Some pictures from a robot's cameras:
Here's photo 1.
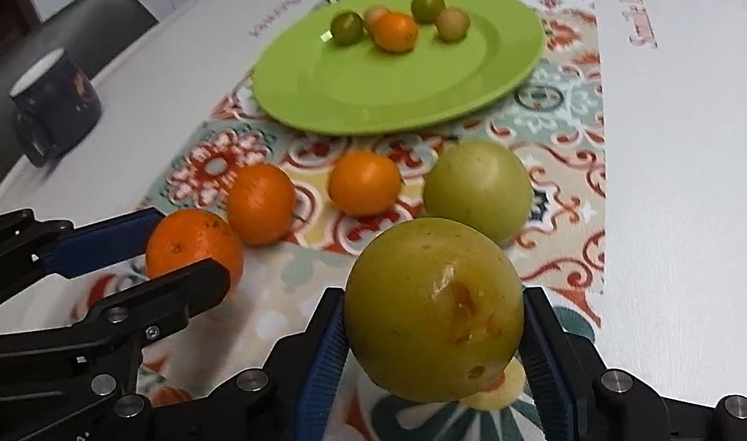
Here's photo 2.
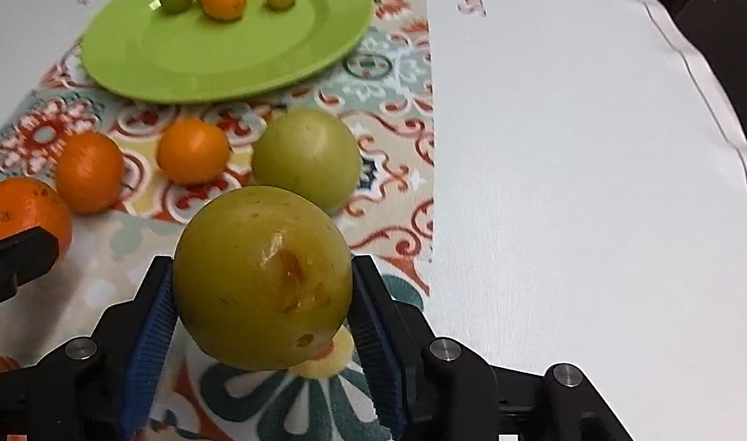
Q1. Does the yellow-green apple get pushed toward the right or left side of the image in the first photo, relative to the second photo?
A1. right

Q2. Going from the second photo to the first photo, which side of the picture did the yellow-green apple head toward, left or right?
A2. right

